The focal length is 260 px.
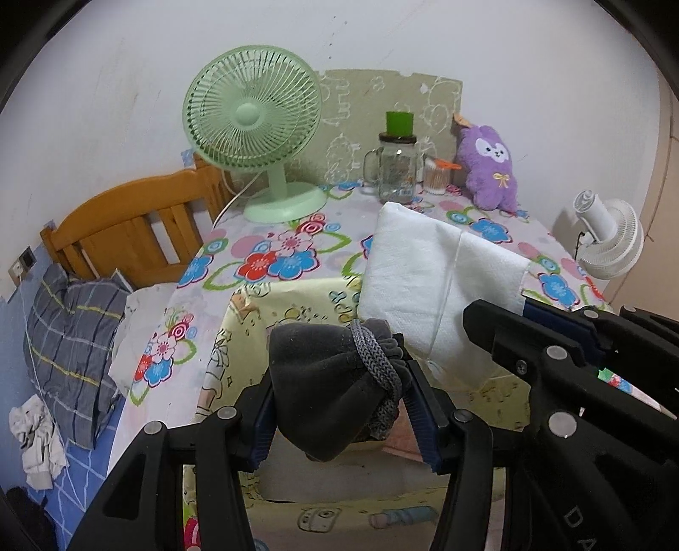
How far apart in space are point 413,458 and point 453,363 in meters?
0.096

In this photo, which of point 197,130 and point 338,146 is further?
point 338,146

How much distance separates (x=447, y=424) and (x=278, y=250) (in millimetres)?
371

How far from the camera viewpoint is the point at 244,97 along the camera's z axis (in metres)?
0.265

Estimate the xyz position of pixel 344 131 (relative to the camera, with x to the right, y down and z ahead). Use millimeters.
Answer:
(6, -378, 511)

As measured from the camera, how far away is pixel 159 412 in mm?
204

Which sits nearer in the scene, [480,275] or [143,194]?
[480,275]

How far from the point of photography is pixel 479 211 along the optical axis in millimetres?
482

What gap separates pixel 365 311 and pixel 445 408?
0.261 feet

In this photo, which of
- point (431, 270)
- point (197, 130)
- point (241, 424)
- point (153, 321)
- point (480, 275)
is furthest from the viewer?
point (153, 321)

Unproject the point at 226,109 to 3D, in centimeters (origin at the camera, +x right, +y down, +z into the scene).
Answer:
(-16.4, -26.5, 27.3)

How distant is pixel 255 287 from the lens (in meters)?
0.183

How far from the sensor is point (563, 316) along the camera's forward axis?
70 millimetres

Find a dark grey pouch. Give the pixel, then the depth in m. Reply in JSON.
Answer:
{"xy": [326, 381], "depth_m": 0.091}

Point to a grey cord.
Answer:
(374, 360)

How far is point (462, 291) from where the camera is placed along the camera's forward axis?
0.109 metres

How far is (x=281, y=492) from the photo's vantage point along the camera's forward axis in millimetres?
153

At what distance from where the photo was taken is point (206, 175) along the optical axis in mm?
509

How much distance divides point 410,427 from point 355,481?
6.0cm
